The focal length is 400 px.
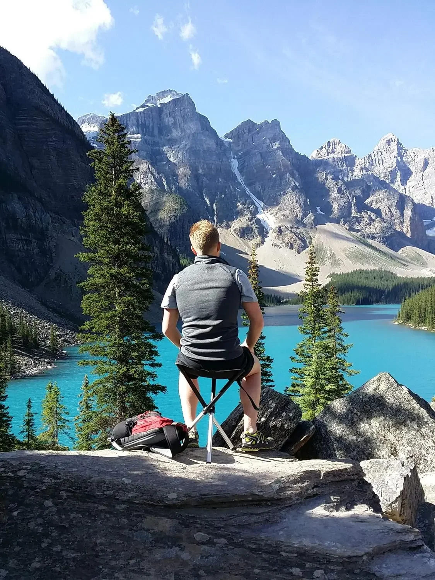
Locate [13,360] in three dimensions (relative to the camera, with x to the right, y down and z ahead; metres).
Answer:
(-31.60, 10.98, 62.31)

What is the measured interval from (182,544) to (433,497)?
17.9 ft

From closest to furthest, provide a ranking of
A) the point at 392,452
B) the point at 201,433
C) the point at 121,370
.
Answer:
the point at 392,452
the point at 121,370
the point at 201,433

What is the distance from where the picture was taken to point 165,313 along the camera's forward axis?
20.4ft

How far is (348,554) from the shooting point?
369 cm

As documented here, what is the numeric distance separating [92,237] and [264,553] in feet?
60.6

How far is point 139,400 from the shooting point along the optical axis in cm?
1917

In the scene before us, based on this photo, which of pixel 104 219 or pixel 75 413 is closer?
pixel 104 219

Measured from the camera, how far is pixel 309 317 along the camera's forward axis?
31922 millimetres

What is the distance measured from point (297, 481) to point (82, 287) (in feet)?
58.0

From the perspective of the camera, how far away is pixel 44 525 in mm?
3820

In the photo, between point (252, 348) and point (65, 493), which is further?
point (252, 348)

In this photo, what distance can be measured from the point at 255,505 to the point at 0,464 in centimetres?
306

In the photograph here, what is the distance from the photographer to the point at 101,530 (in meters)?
3.83

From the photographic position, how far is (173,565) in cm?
345

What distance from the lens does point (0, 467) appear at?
4.75 metres

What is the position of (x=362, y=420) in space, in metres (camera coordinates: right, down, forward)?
(3.32, 2.98, 9.20)

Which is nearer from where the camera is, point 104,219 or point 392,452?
point 392,452

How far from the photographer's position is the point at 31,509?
4031 millimetres

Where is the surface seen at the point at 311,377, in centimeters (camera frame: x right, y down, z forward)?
(649, 607, 2791)

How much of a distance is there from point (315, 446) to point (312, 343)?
882 inches

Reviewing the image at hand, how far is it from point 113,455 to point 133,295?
14839mm

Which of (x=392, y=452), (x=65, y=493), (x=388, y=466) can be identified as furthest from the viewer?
(x=392, y=452)
